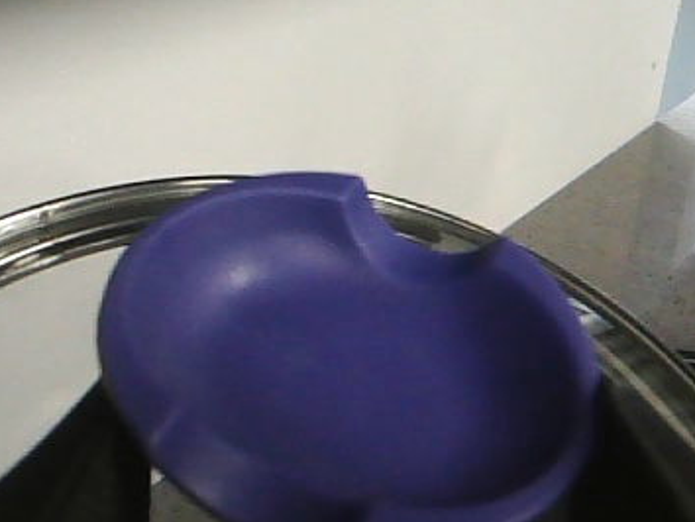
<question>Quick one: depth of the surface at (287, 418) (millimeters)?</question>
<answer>112mm.</answer>
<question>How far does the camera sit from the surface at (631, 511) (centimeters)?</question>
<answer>8.6cm.</answer>
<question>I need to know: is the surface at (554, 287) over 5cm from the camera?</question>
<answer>Yes.</answer>
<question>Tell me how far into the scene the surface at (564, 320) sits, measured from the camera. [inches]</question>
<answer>4.8in.</answer>
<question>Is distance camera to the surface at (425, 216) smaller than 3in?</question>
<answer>No.</answer>
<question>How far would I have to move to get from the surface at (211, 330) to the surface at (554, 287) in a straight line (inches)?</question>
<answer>1.8in.</answer>
